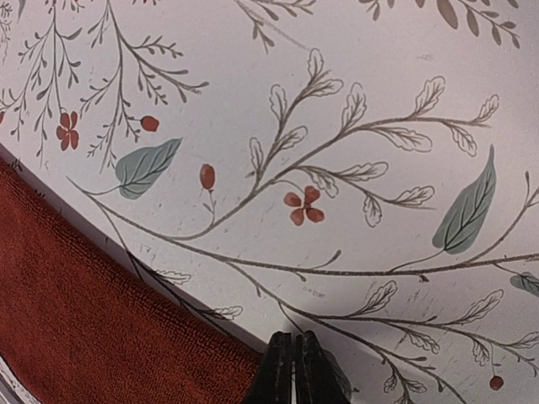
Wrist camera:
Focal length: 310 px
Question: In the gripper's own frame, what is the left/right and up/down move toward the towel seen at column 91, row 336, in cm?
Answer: 9.4 cm to the left / 2.4 cm down

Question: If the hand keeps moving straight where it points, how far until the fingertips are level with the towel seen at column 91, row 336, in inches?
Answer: roughly 0.4 in

